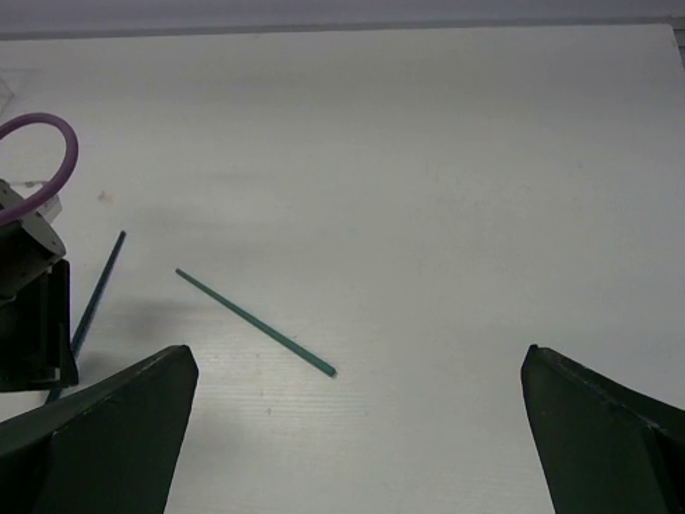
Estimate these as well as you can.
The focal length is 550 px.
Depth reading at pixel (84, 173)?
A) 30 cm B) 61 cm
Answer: B
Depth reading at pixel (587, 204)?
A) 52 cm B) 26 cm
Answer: A
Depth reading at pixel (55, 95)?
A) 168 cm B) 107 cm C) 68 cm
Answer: C
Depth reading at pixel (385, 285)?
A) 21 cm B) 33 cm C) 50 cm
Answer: C
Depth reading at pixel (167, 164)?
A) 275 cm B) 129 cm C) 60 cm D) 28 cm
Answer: C
